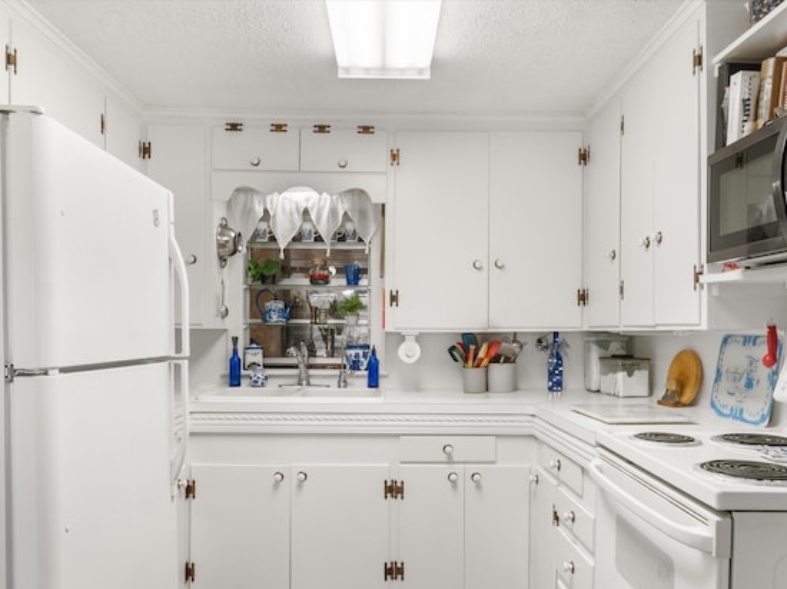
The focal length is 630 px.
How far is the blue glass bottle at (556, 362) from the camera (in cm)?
314.8
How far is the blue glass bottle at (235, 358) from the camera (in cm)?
321.7
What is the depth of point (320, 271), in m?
3.334
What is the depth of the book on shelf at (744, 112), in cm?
173.8
